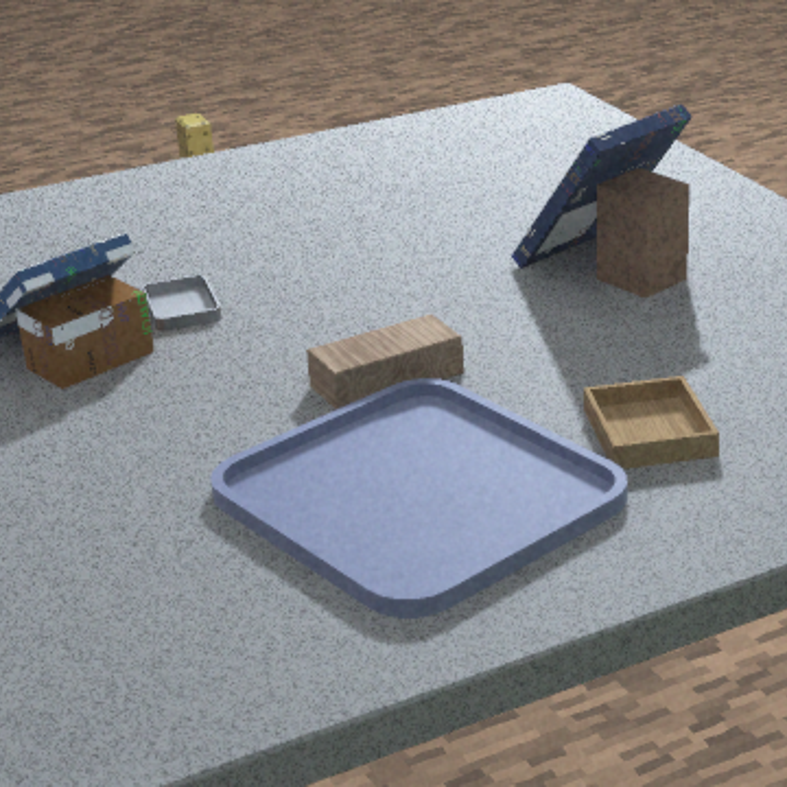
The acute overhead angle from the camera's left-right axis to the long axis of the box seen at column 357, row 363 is 28 deg.
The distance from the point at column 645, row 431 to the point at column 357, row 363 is 18.7cm.
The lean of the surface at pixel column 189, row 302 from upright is 84 deg.
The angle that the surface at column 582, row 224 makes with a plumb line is 36 deg.
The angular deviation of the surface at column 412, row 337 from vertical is 89 deg.
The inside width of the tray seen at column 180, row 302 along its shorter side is 4.3cm.
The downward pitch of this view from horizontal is 28 deg.
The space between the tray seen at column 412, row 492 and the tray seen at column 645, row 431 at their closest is 0.8cm.
